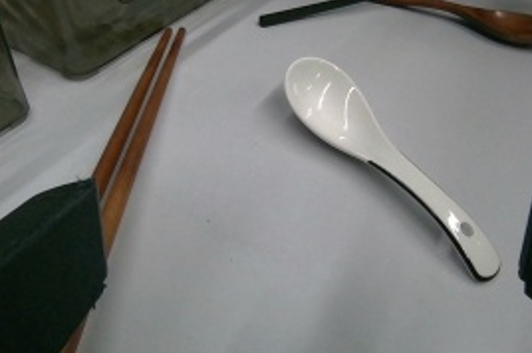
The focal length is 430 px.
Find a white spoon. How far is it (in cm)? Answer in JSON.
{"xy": [324, 96], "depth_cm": 21.9}
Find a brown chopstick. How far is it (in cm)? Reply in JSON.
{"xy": [114, 199], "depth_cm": 16.7}
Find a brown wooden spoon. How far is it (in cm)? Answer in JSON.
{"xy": [517, 28], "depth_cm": 30.9}
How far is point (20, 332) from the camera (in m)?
0.063
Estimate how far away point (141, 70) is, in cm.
24.0
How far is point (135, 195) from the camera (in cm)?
18.2
